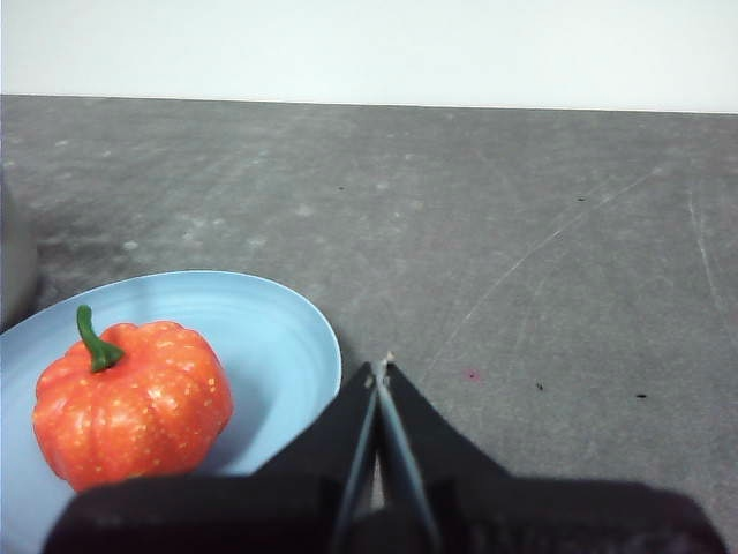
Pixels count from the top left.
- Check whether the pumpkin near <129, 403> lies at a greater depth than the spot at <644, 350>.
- nope
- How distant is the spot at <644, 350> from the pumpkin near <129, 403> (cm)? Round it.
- 27 centimetres
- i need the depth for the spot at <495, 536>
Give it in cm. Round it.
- 5 centimetres
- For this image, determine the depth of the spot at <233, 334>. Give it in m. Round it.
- 0.32 metres
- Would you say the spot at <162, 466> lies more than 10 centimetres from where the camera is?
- yep
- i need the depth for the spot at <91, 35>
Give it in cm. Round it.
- 76 centimetres
